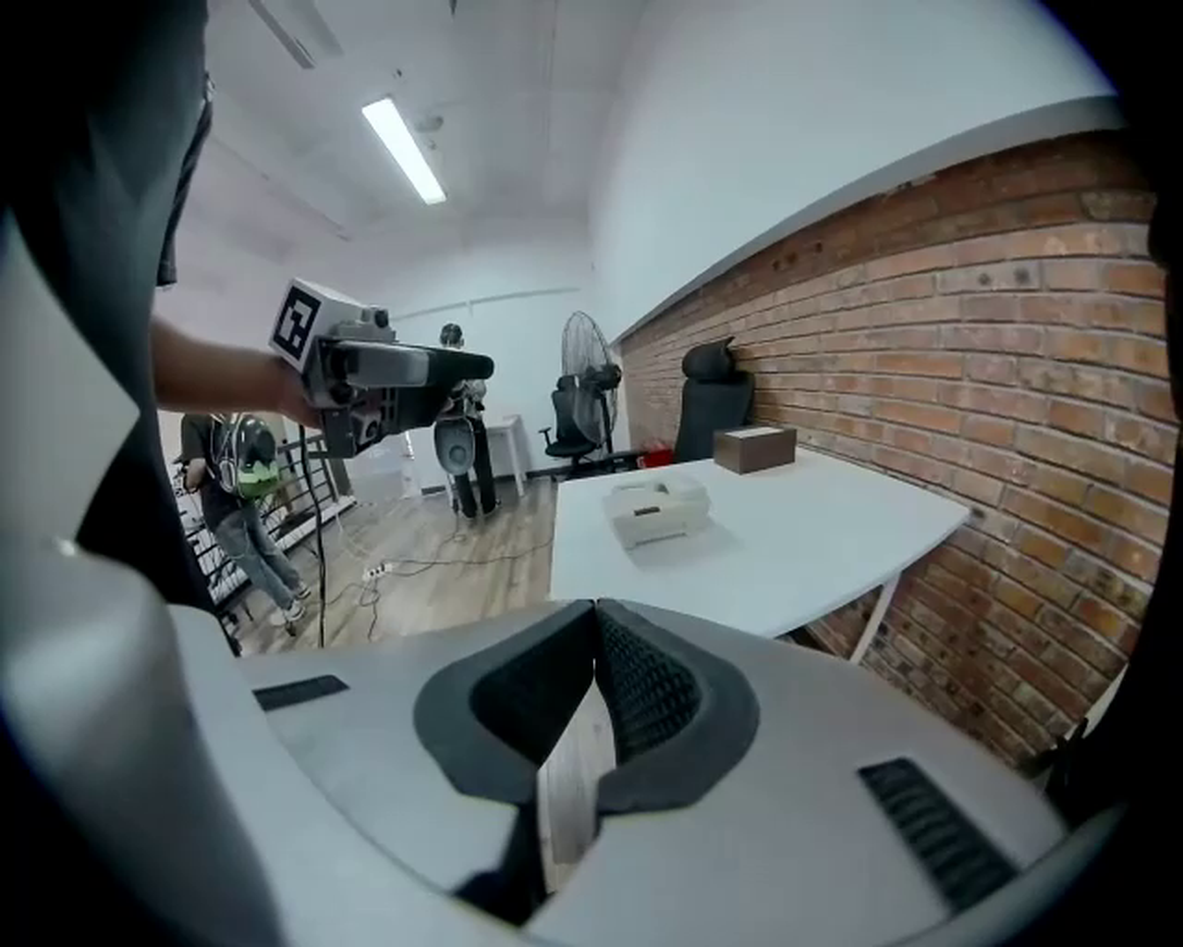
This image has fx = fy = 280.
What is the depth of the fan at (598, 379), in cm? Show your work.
Real size: about 29.5 cm
Opposite edges: (575, 386), (622, 374)
Size in the image = sqrt((622 - 575)^2 + (386 - 374)^2) = 49 px
Depth = focal length * real size / size in the image = 280 * 29.5 / 49 = 168.6 cm
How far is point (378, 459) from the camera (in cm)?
333.4
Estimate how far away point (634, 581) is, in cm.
37.0
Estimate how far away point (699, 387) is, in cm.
129.7
